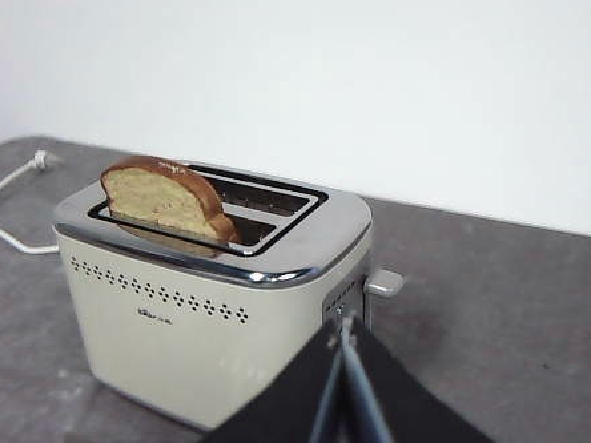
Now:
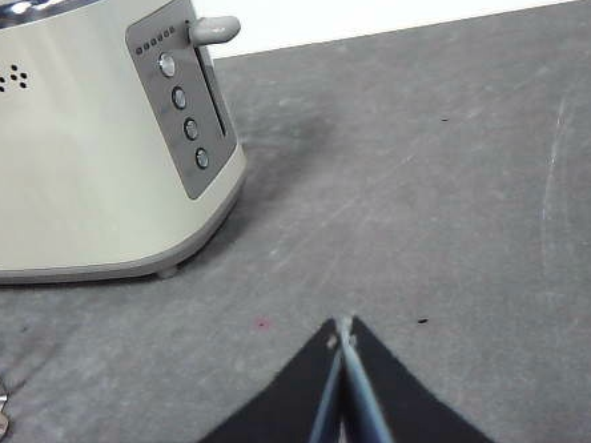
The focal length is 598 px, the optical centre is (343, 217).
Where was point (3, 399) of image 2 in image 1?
out of view
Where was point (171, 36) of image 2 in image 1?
[351, 289]
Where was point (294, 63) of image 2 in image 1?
[424, 230]
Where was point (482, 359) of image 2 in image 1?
out of view
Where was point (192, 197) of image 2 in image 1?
hidden
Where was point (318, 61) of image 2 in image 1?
[446, 237]
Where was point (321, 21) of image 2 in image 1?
[457, 196]
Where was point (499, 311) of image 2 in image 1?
out of view
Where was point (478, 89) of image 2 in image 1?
[582, 339]
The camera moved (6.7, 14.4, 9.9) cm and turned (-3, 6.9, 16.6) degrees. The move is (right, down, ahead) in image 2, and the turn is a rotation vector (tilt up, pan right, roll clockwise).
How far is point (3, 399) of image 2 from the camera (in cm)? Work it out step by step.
In image 1: out of view, so can't triangulate
Estimated depth ~ 32.6 cm
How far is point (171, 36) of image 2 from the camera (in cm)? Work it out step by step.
In image 1: (351, 289)
Lens distortion: small
With the camera's turn undone = (351, 289) rotated by (3, -6.9, -16.6) degrees = (296, 263)
Disparity in y = 263 - 36 = 227 px
Pixels from centre = 263 - 217 = 46 px
Depth = (focal length * move down - pixels from centre * move ahead) / disparity = (598 * 14.4 - 46 * 9.9) / 227 = (8611.2 - 455.4) / 227 = 8155.8 / 227 = 35.9 cm
